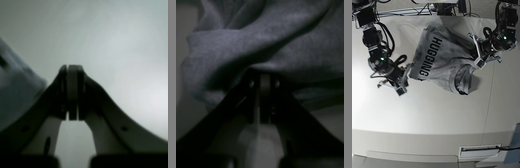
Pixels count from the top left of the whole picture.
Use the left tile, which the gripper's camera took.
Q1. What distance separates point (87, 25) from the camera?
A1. Its depth is about 0.149 metres.

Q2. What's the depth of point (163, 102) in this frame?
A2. 0.165 metres.

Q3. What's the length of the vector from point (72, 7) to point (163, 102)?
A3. About 0.159 metres.

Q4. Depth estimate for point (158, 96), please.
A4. The camera is 0.163 metres from point (158, 96).

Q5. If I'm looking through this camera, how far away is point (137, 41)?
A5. It's about 0.159 metres away.

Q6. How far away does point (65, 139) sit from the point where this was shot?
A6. About 0.137 metres from the camera.

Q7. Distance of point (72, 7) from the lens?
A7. It's roughly 0.148 metres from the lens.

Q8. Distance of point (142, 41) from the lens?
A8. Roughly 0.161 metres from the viewpoint.

